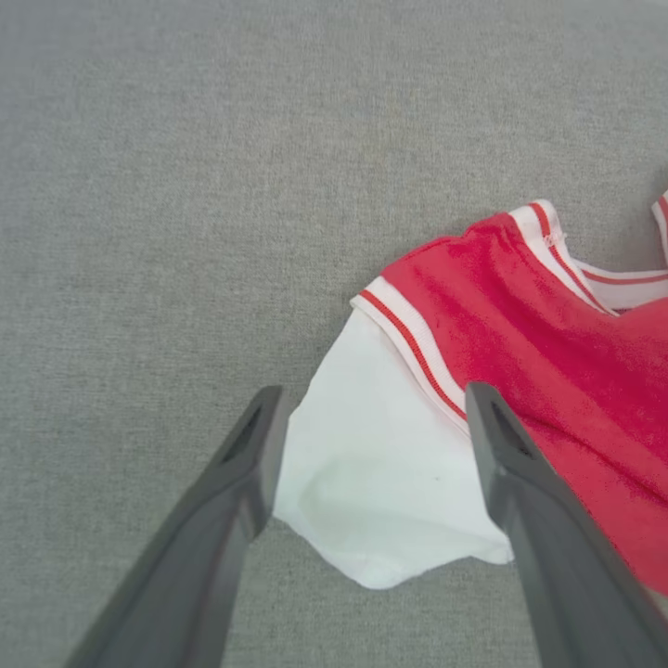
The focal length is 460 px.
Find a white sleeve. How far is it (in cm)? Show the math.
Location: (379, 497)
Edge pixels: (303, 537), (450, 420)
Size in pixels = √((450 - 303)² + (537 - 420)²) = 188 px
Real size ≈ 7.1 cm
Depth = focal length · real size / size in pixels = 460 · 7.1 / 188 = 17.4 cm
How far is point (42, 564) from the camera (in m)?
0.173
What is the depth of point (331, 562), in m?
0.176
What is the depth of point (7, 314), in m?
0.198
